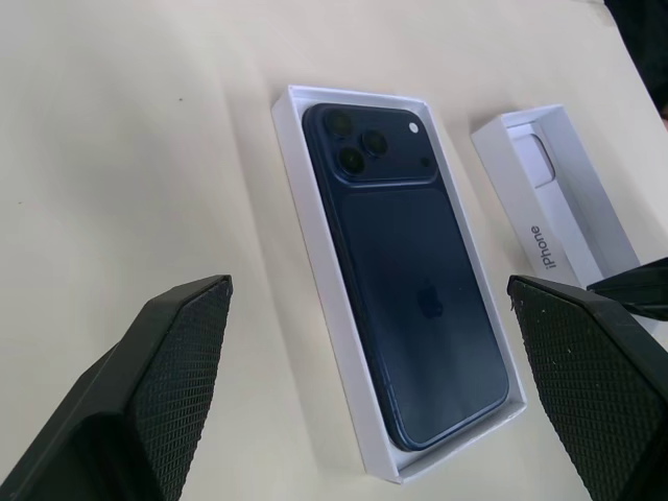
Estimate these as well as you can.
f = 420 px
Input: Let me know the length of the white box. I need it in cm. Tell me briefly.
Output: About 17.0 cm, I think.
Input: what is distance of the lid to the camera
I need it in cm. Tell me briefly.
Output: About 30.1 cm.
